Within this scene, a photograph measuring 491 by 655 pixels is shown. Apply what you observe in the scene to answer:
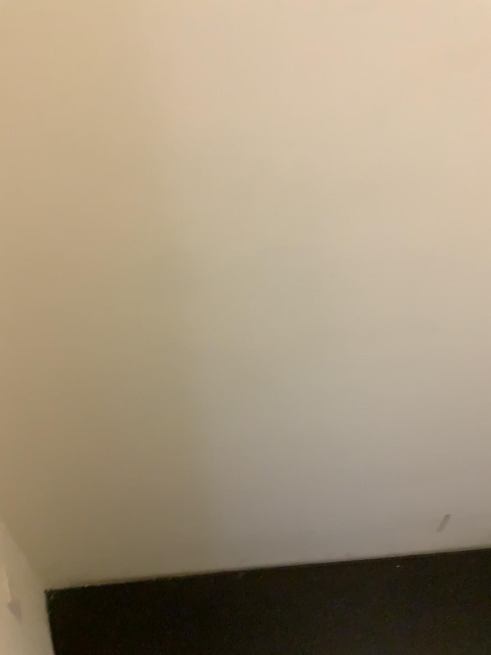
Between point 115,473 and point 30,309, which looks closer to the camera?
point 30,309

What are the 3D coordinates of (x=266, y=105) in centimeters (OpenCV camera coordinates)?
(3, -29, 73)

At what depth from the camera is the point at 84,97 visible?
0.71 m

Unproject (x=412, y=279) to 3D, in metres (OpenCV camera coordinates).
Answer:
(0.29, -0.07, 0.93)

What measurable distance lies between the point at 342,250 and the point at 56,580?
1220 mm

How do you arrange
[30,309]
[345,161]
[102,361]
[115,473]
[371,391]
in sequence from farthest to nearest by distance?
[115,473]
[371,391]
[102,361]
[30,309]
[345,161]

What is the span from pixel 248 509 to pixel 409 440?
1.40 feet

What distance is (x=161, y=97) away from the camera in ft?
2.35

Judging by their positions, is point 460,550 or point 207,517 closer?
point 207,517

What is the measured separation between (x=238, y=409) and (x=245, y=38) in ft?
2.24

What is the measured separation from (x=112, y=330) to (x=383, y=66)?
59cm

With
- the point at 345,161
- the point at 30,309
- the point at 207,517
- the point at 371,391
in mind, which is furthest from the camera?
the point at 207,517

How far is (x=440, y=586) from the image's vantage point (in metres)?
1.44

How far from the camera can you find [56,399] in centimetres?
105

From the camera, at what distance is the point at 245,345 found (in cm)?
100

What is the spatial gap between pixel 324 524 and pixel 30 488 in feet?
2.38

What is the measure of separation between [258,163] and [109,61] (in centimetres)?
24

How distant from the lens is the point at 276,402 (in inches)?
43.2

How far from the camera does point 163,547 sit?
4.65ft

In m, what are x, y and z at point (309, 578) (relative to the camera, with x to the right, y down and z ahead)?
(0.18, 0.70, 1.48)

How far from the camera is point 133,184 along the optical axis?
79cm

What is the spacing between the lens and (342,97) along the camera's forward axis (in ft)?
2.39

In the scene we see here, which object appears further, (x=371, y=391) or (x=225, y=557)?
(x=225, y=557)
